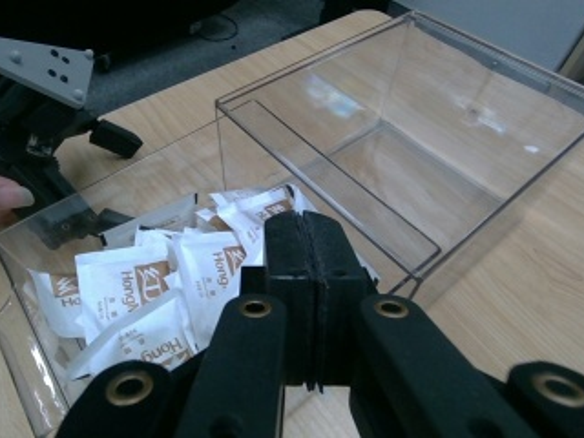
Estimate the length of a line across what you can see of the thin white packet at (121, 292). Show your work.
Actual size ≈ 4.4 cm
Edges: (81, 298), (166, 286)
Size in pixels = √((166 - 81)² + (298 - 286)²) = 86 px
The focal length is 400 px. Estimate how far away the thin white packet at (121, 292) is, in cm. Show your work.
Distance from the camera = focal length · actual size / size in pixels = 400 · 4.4 / 86 = 20.5 cm
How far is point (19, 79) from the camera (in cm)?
21.8
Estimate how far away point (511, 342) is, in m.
0.26
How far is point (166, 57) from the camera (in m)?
1.51
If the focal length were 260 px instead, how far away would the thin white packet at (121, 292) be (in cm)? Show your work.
Distance from the camera = focal length · actual size / size in pixels = 260 · 4.4 / 86 = 13.3 cm
